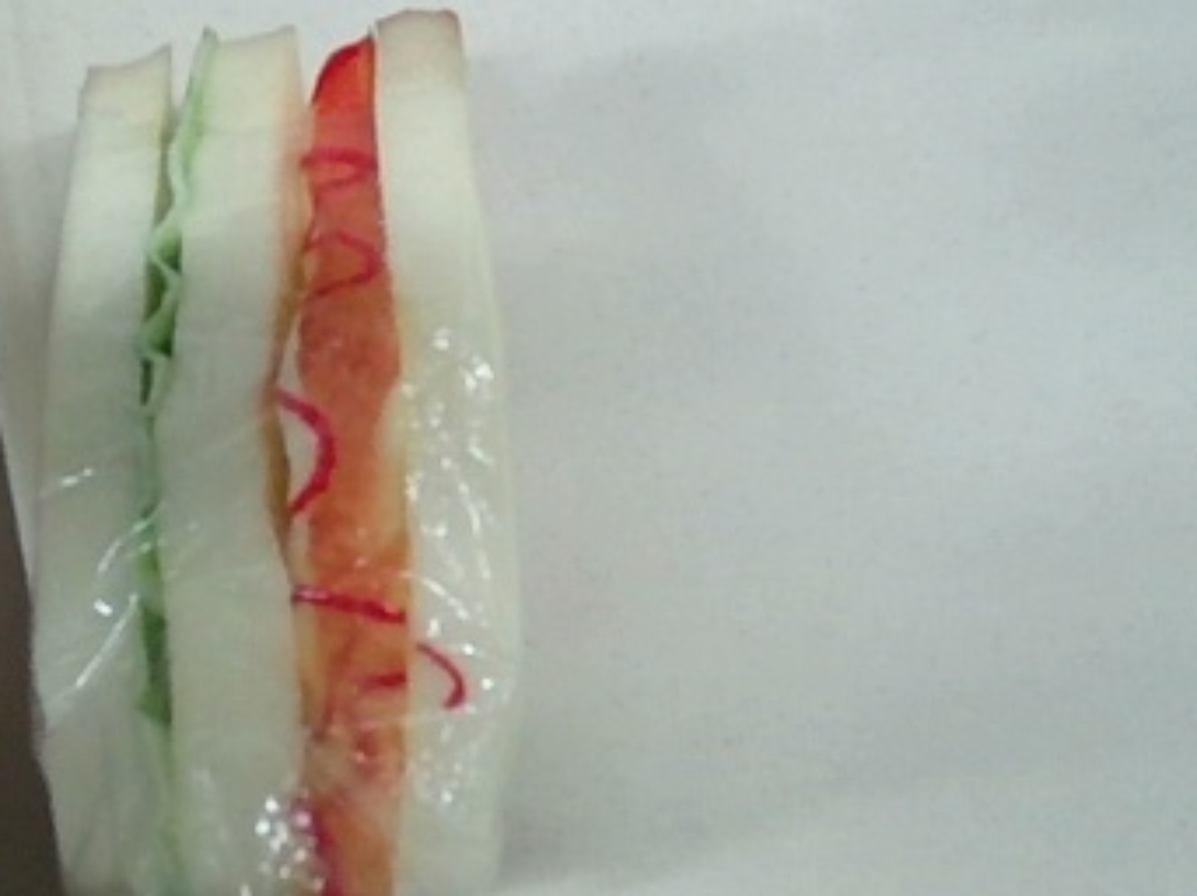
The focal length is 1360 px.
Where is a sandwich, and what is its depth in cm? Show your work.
Pixel: (271, 547)
Edge pixels: (38, 607), (517, 585)
Size in the image = √((517 − 38)² + (607 − 585)²) = 480 px
Real size ≈ 4.4 cm
Depth = focal length × real size ÷ size in the image = 1360 × 4.4 ÷ 480 = 12.5 cm
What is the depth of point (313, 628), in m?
0.116
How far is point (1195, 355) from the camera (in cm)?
24.8
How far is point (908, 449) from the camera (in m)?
0.246
